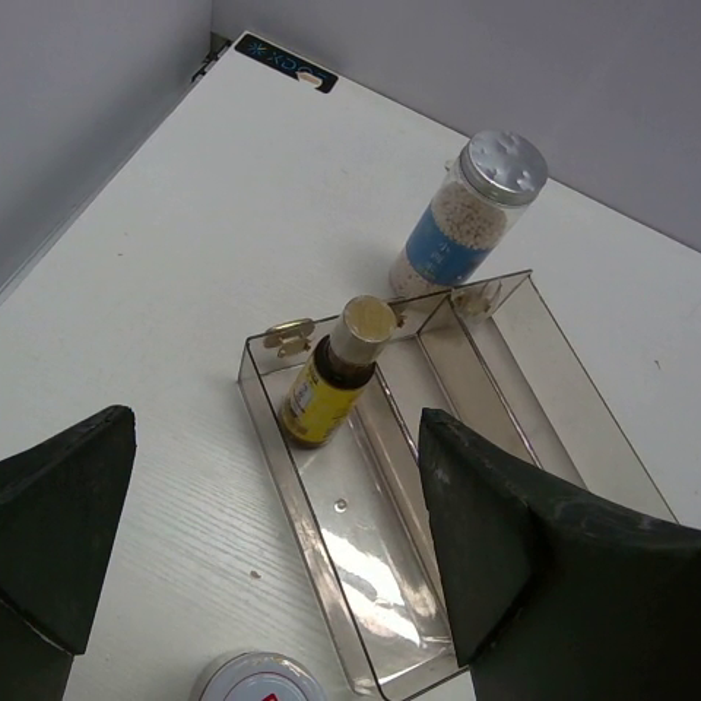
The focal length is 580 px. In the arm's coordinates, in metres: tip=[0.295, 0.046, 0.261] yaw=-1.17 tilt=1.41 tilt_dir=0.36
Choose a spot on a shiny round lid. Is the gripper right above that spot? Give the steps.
Shiny round lid: pixel (501, 164)
Where the gripper would land: (193, 574)
Offset right in the picture ≈ 0.164 m
Offset up in the picture ≈ 0.235 m
Picture right, in the arm's axes = (cos(yaw), sin(yaw)) = (cos(-1.17), sin(-1.17)) = (0.390, -0.921)
Picture up, in the arm's axes = (-sin(yaw), cos(yaw)) = (0.921, 0.390)
Move = offset right * picture right + offset up * picture up = 0.164 * (0.390, -0.921) + 0.235 * (0.921, 0.390) = (0.280, -0.059) m
New position = tip + move = (0.295, 0.046) + (0.280, -0.059) = (0.575, -0.013) m
Length of the move = sqrt(0.280^2 + (-0.059)^2) = 0.286 m
Lined up (within 0.02 m)? 0.286 >= 0.02, so no
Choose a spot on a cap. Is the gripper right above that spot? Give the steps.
Cap: pixel (365, 327)
Where the gripper would land: (193, 574)
Offset right in the picture ≈ 0.063 m
Offset up in the picture ≈ 0.096 m
Picture right, in the arm's axes = (cos(yaw), sin(yaw)) = (cos(-1.17), sin(-1.17)) = (0.390, -0.921)
Picture up, in the arm's axes = (-sin(yaw), cos(yaw)) = (0.921, 0.390)
Move = offset right * picture right + offset up * picture up = 0.063 * (0.390, -0.921) + 0.096 * (0.921, 0.390) = (0.113, -0.021) m
New position = tip + move = (0.295, 0.046) + (0.113, -0.021) = (0.408, 0.025) m
Length of the move = sqrt(0.113^2 + (-0.021)^2) = 0.115 m
Lined up (within 0.02 m)? 0.115 >= 0.02, so no
